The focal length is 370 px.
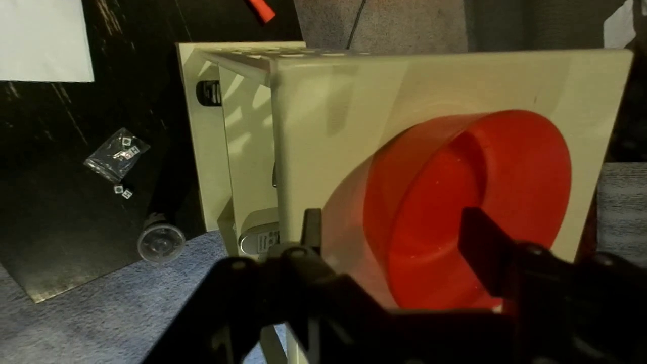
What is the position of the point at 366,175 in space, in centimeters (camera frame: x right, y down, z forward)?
(2.2, -0.5, 20.5)

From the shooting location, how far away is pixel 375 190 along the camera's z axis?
19.5 centimetres

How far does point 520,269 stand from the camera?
0.11 metres

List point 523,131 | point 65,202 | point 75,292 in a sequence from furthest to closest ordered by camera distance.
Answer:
1. point 75,292
2. point 65,202
3. point 523,131

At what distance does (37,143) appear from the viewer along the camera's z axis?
2.506 ft

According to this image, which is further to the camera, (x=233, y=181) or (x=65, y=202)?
(x=65, y=202)

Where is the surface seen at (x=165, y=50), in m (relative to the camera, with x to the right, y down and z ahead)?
(-0.348, -0.291, 0.801)

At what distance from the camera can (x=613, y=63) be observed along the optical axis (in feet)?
0.86

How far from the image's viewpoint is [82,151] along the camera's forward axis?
802mm

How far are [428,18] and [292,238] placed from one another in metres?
1.59

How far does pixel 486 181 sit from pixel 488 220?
0.315 feet

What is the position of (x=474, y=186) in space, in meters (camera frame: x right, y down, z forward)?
(0.094, 0.001, 0.235)

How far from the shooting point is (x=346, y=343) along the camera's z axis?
82 mm

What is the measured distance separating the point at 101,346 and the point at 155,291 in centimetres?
27.9

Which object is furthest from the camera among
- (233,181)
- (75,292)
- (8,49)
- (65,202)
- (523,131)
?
(75,292)

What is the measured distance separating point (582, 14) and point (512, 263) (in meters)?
1.81

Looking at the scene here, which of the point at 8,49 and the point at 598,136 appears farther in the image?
the point at 8,49

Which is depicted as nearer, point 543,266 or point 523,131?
point 543,266

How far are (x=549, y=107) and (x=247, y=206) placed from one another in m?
0.42

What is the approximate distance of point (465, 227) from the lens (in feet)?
0.54

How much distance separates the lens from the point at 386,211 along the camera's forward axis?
0.577ft

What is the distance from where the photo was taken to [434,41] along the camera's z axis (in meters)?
1.60

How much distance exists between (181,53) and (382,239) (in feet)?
2.32
